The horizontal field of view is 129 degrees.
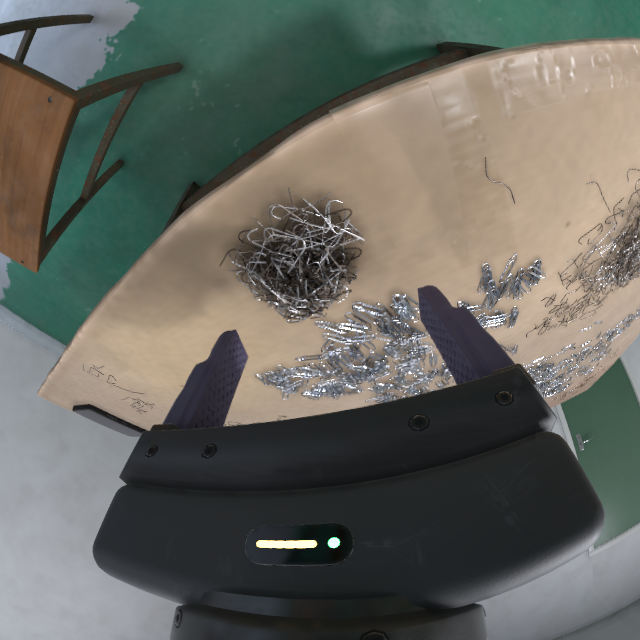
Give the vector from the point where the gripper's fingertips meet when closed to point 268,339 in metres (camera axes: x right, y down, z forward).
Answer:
(-0.049, 0.014, 0.090)

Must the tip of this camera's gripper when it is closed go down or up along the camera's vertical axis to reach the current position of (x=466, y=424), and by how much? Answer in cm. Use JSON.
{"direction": "down", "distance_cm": 1.9}

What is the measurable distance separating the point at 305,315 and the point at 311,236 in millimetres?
72

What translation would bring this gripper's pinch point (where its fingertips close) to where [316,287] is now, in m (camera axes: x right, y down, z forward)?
(-0.006, -0.023, 0.022)

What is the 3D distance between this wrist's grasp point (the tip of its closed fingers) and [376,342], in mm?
122

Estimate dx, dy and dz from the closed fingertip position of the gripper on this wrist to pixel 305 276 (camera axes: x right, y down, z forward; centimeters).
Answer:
(-1.3, -2.9, 2.0)

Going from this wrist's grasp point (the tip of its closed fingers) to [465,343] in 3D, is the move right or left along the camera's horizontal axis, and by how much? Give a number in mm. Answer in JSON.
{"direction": "right", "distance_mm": 48}

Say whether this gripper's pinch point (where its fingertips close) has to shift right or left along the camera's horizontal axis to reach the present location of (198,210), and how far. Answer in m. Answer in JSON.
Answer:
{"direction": "left", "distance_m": 0.070}

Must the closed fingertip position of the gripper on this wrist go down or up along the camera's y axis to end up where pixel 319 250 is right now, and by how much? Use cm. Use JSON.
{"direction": "up", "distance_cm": 4.2}

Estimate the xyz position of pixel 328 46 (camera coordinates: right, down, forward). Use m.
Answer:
(0.023, -0.738, 0.516)

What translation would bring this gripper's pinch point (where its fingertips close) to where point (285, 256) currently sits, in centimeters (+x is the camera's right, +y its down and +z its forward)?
(-2.3, -3.8, 0.3)

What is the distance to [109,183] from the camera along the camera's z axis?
73.8 cm

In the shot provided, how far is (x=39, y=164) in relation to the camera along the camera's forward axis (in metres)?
0.238

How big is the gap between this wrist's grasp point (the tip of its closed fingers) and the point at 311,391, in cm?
20.6

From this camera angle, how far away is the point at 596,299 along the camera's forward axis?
0.802ft

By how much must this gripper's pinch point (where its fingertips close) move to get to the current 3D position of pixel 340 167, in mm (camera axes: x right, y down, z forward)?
(6, -78, -26)

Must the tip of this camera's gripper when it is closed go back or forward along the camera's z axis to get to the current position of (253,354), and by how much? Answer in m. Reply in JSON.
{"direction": "forward", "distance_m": 0.108}

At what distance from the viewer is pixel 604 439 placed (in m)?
1.355

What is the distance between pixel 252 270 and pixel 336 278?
2.00 inches

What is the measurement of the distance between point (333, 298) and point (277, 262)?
0.041 meters
